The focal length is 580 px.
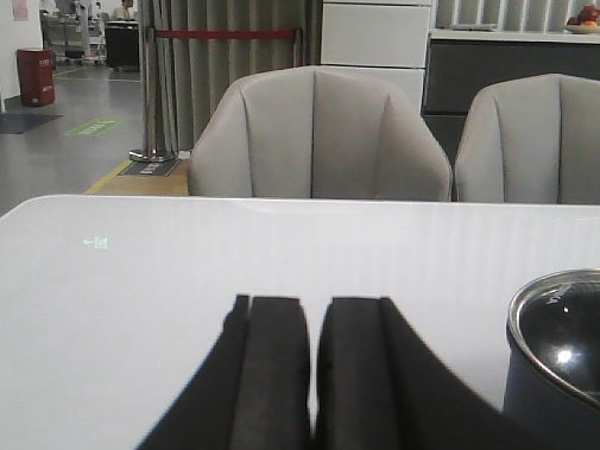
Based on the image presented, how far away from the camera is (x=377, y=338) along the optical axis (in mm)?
104

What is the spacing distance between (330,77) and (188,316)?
768 mm

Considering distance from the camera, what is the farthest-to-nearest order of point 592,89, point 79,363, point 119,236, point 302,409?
point 592,89
point 119,236
point 79,363
point 302,409

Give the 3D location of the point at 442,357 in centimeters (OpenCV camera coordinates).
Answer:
(11.9, 11.1, 49.0)

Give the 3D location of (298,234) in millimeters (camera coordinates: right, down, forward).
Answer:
(-1, 12, 759)

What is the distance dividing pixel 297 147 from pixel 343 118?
112 mm

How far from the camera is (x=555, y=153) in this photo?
3.912 feet

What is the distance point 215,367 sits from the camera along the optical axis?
0.093 m

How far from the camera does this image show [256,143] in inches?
45.55

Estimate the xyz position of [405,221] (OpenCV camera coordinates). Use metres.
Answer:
(0.149, -0.005, 0.816)

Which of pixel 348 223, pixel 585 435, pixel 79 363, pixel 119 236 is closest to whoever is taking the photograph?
pixel 585 435

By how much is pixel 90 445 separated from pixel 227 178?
0.754 metres

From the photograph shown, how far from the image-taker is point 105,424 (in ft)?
1.348

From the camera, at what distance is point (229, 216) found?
816 mm

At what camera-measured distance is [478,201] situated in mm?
1110

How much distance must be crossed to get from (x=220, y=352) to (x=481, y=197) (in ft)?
3.556

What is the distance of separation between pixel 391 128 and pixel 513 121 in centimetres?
25.7

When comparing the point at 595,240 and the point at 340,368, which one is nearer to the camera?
the point at 340,368

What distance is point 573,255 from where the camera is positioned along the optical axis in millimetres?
711

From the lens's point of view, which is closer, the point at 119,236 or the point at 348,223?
the point at 119,236

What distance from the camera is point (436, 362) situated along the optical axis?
0.092 metres

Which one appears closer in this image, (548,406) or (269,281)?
(548,406)
